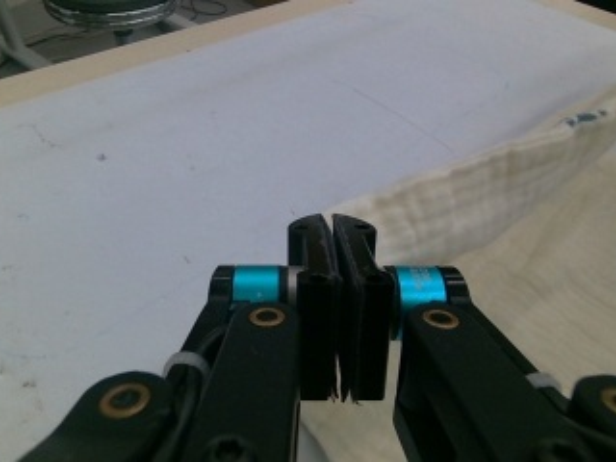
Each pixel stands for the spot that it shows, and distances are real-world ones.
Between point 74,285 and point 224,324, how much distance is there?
5.97 inches

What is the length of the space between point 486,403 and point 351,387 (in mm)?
36

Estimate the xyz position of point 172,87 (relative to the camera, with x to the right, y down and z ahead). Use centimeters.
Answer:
(-10.5, -11.1, 31.8)

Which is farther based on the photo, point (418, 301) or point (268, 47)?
point (268, 47)

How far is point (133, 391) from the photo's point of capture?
5.6 centimetres

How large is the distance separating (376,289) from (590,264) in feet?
0.690

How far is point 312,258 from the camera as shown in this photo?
0.091 m

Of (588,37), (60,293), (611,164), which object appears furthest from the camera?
(588,37)

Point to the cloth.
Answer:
(497, 183)

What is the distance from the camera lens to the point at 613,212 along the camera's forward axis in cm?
26.6

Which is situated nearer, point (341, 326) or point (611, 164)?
point (341, 326)

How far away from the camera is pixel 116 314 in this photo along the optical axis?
0.188m

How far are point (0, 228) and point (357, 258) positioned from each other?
21.5 centimetres

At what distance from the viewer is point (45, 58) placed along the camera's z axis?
1.391 m

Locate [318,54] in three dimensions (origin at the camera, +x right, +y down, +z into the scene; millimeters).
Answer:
(9, -157, 373)

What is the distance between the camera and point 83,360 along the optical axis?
0.566 feet

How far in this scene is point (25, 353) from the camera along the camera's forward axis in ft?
0.564

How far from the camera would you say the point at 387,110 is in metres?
0.322
